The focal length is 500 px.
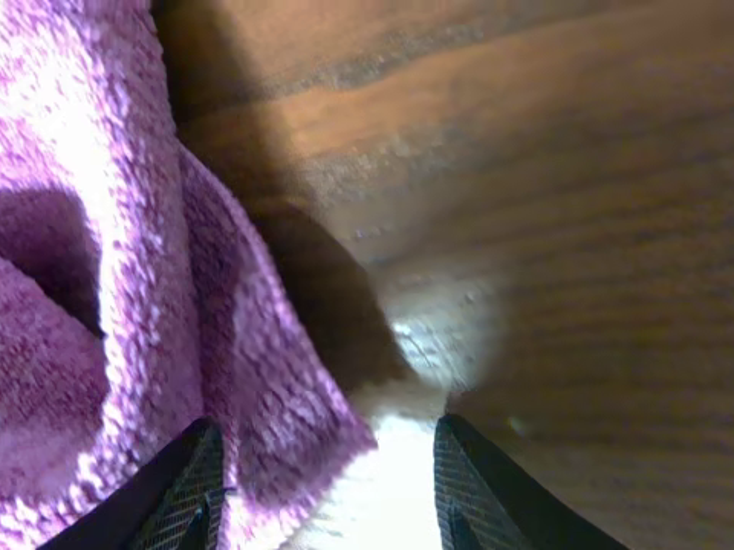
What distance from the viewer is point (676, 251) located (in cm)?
7.7

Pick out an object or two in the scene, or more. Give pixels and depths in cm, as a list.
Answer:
- cloth [25, 306]: 10.5 cm

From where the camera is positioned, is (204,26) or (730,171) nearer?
(730,171)

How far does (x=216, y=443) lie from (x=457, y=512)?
0.046 metres

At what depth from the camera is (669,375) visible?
8.0cm

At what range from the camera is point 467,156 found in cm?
8.8

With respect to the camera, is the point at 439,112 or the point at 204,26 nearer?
the point at 439,112

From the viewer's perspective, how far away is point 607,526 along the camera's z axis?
8.8cm

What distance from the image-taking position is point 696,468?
0.265 feet

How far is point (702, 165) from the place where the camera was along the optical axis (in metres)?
0.074

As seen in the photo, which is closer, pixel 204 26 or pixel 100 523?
pixel 100 523

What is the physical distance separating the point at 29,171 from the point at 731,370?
0.141m

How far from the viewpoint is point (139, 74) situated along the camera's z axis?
99mm

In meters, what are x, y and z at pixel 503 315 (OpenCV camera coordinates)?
(0.024, 0.007, 0.090)

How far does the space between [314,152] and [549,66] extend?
0.046 m

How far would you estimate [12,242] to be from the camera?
0.373 feet

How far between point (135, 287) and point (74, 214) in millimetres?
38

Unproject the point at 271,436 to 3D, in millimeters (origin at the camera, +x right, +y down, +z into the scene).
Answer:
(-19, 33, 99)
